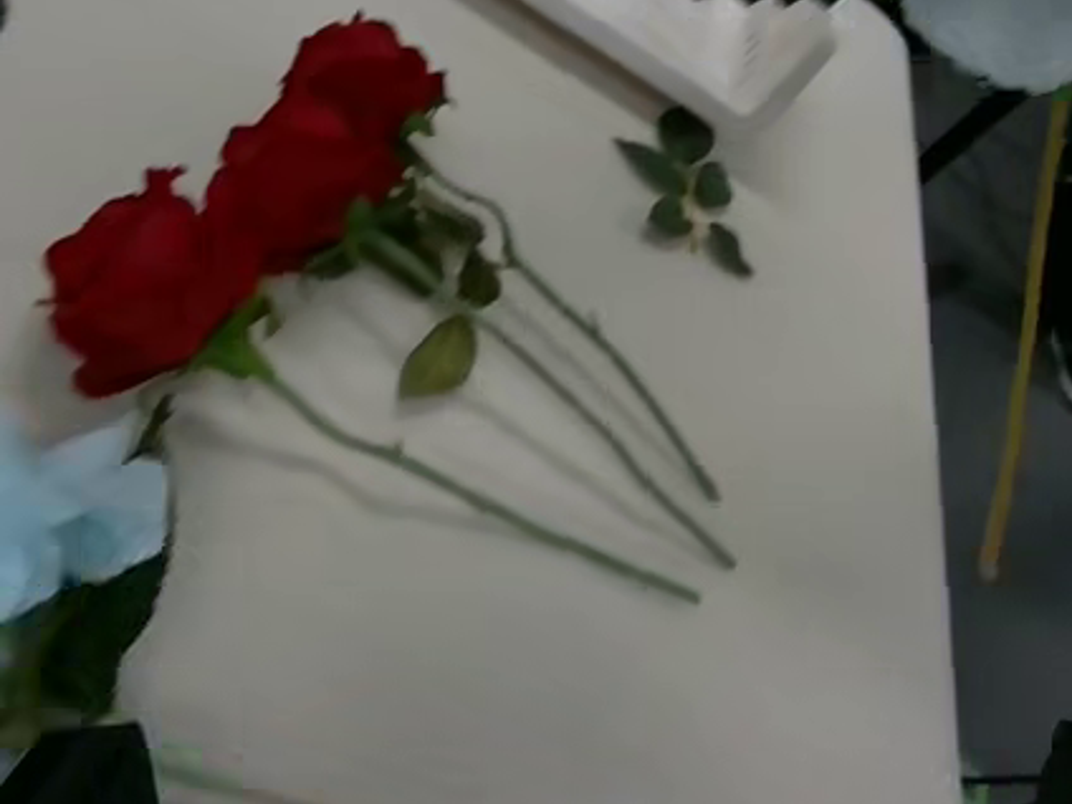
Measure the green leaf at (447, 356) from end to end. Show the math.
Physical span ≈ 4.6 cm
Opposite edges: (408, 396), (474, 330)
Span in pixels = √((474 − 408)² + (396 − 330)²) = 93 px
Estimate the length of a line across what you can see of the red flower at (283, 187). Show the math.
Physical span ≈ 6.4 cm
Opposite edges: (243, 226), (349, 125)
Span in pixels = √((349 − 243)² + (226 − 125)²) = 146 px
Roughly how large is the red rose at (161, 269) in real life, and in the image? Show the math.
Physical span ≈ 6.9 cm
Opposite edges: (67, 344), (222, 222)
Span in pixels = √((222 − 67)² + (344 − 222)²) = 197 px
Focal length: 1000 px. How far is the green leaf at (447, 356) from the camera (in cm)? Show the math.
Distance from the camera = focal length × physical span ÷ span in pixels = 1000 × 4.6 ÷ 93 = 49.5 cm
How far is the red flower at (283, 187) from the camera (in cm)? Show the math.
Distance from the camera = focal length × physical span ÷ span in pixels = 1000 × 6.4 ÷ 146 = 43.8 cm
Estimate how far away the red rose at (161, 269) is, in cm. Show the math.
Distance from the camera = focal length × physical span ÷ span in pixels = 1000 × 6.9 ÷ 197 = 35.0 cm
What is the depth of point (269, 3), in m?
0.57
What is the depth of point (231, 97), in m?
0.51
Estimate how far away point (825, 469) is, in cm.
58.3
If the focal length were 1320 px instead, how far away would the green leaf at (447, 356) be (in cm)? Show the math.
Distance from the camera = focal length × physical span ÷ span in pixels = 1320 × 4.6 ÷ 93 = 65.3 cm
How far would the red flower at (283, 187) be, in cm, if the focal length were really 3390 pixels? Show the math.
Distance from the camera = focal length × physical span ÷ span in pixels = 3390 × 6.4 ÷ 146 = 148.6 cm
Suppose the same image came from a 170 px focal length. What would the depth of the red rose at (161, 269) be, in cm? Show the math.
Distance from the camera = focal length × physical span ÷ span in pixels = 170 × 6.9 ÷ 197 = 6.0 cm
